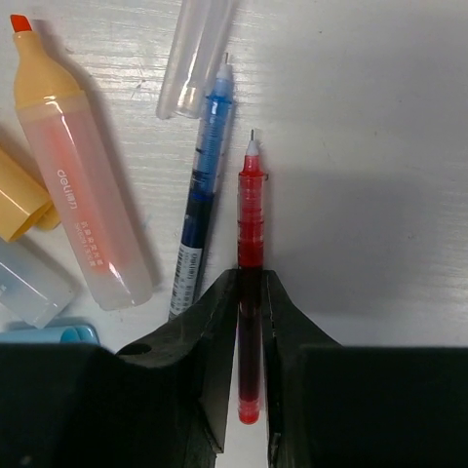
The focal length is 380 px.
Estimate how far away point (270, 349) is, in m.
0.077
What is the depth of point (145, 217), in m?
0.144
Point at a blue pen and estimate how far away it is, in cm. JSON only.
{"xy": [202, 186], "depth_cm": 13.2}
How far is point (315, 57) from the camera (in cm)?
12.2
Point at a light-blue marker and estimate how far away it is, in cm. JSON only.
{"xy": [2, 268], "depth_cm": 14.4}
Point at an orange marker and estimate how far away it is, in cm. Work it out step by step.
Location: (81, 205)
Edge pixels: (41, 174), (104, 148)
Apparent size = √((104 − 41)² + (174 − 148)²) = 68 px
True size ≈ 2.3 cm
Depth = focal length × true size / apparent size = 380 × 2.3 / 68 = 12.9 cm
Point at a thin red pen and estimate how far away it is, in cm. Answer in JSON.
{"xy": [251, 209], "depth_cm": 13.2}
